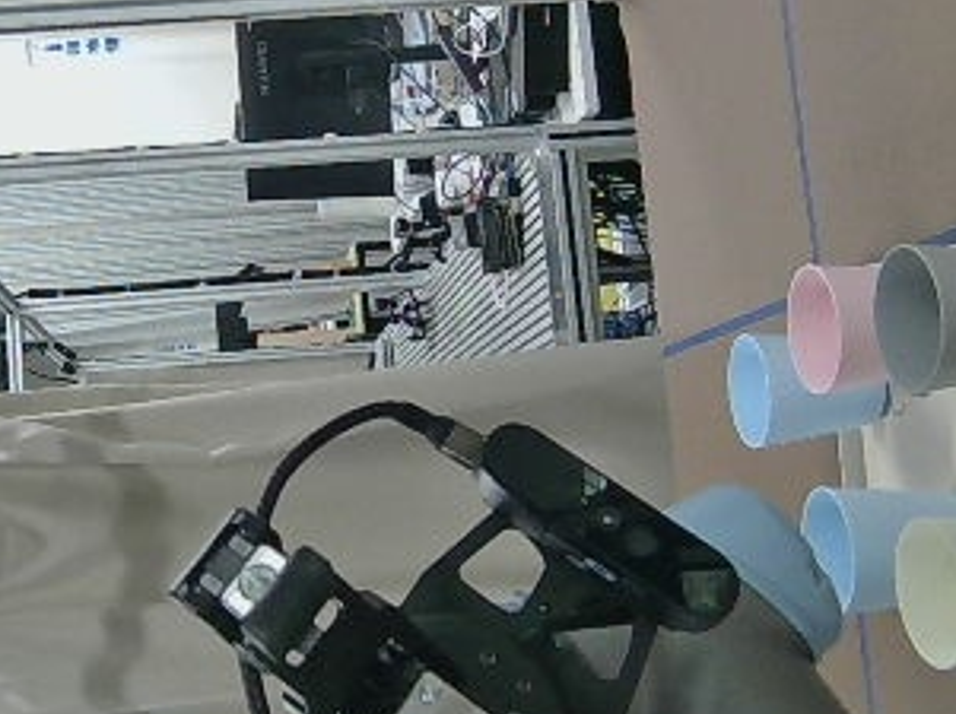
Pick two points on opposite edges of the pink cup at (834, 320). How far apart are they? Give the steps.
Physical size ≈ 6.9 cm
Edges: (830, 269), (841, 389)
Size in pixels = √((841 − 830)² + (389 − 269)²) = 121 px
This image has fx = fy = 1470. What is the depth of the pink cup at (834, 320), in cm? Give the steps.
Depth = focal length × physical size / size in pixels = 1470 × 6.9 / 121 = 83.8 cm
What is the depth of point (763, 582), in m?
0.569
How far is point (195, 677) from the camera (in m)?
1.980
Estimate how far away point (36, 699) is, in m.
1.979
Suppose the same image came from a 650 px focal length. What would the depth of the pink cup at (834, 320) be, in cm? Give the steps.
Depth = focal length × physical size / size in pixels = 650 × 6.9 / 121 = 37.1 cm
